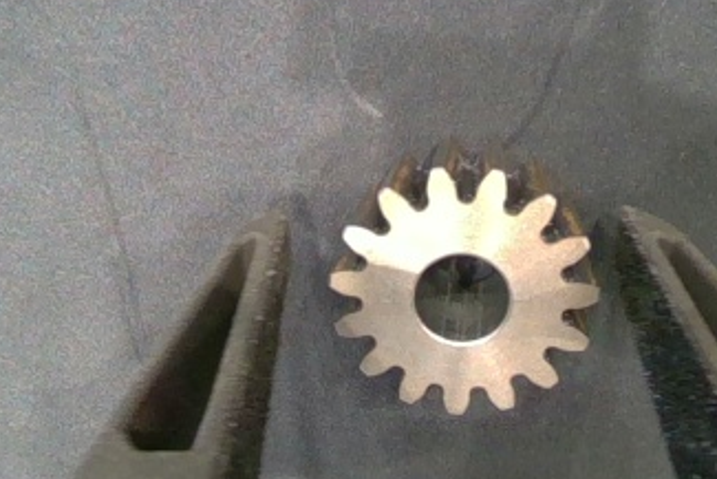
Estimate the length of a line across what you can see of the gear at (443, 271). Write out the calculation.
Physical size: about 3.6 cm
Opposite edges: (370, 210), (546, 357)
Size in pixels = sqrt((546 - 370)^2 + (357 - 210)^2) = 229 px
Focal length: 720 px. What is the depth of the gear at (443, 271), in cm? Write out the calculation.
Distance from the camera = focal length * physical size / size in pixels = 720 * 3.6 / 229 = 11.3 cm
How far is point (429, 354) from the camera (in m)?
0.12
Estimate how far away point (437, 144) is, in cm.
12.8
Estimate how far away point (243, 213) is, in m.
0.14
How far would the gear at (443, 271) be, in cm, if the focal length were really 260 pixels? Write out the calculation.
Distance from the camera = focal length * physical size / size in pixels = 260 * 3.6 / 229 = 4.1 cm
